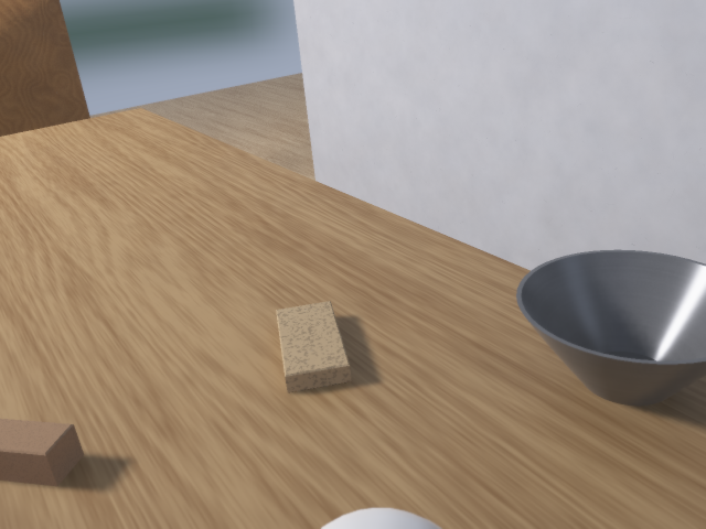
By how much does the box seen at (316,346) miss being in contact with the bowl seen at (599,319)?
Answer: 9.8 centimetres
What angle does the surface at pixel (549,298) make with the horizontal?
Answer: 55 deg
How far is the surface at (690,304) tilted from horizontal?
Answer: 55 deg
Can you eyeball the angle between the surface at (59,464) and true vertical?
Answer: 0 deg
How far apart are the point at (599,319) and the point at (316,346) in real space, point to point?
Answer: 16.3 centimetres
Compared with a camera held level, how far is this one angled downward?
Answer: 26 deg
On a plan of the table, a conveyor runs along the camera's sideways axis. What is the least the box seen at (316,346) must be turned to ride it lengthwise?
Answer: 80 deg
